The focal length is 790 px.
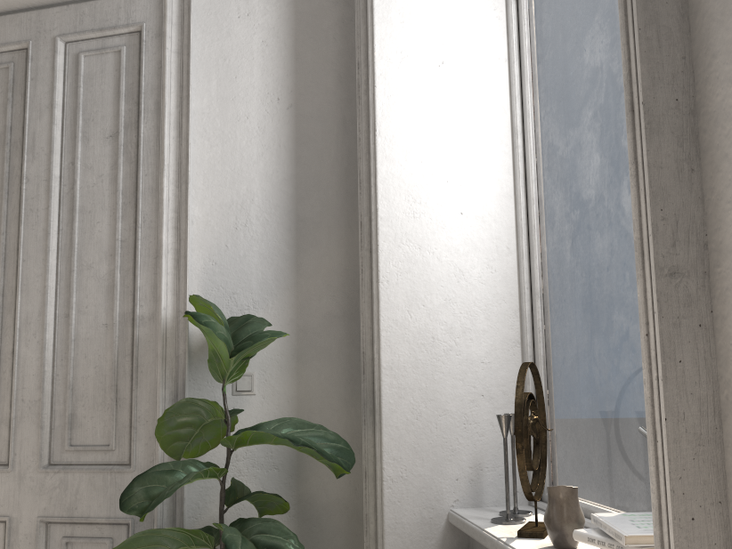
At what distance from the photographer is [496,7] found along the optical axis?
8.81 feet

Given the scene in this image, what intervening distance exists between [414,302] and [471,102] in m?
0.70

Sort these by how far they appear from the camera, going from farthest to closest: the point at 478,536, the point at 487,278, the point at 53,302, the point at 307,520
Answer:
the point at 53,302, the point at 307,520, the point at 487,278, the point at 478,536

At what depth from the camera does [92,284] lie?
114 inches

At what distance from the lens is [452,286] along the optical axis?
2.52 m

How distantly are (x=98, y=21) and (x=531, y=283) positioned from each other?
1887 mm

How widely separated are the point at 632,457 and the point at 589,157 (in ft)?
2.60

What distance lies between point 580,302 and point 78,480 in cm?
181

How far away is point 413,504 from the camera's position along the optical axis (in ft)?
7.85

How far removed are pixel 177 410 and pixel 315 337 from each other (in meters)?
0.55

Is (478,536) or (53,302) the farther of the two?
(53,302)

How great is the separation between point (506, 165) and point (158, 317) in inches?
51.0

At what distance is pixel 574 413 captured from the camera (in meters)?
2.19

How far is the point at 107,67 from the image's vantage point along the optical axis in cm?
300

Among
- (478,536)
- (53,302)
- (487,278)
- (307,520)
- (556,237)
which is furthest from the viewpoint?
(53,302)

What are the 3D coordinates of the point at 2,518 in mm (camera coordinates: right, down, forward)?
(-1282, 861, 2820)

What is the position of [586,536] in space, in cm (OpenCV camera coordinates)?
(40, 48, 143)

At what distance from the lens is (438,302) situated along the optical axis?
2.50m

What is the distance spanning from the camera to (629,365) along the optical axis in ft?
6.09

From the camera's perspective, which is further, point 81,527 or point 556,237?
point 81,527

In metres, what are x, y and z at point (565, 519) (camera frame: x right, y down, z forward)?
(0.44, 0.54, 1.71)

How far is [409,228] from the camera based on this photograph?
2529 mm

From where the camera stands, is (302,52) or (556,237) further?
(302,52)
